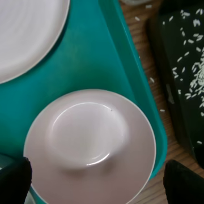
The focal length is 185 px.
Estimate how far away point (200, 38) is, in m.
0.216
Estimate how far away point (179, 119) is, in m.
0.196
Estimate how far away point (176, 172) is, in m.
0.083
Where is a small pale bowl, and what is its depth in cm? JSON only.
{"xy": [89, 141], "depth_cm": 21.1}
